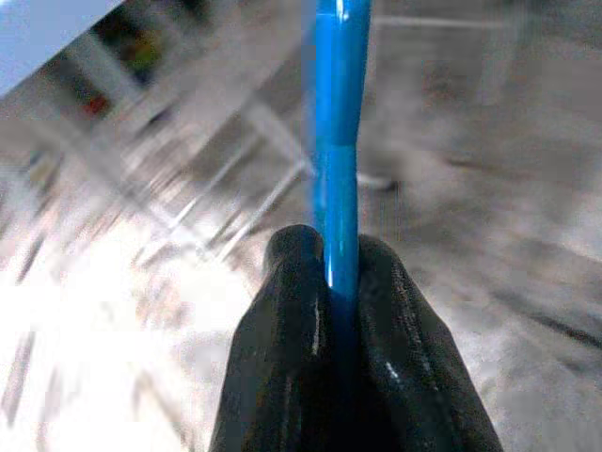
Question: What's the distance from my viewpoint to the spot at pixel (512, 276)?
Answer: 0.782 m

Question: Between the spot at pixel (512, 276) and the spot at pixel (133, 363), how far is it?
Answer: 0.922 m

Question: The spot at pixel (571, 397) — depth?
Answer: 0.623 m

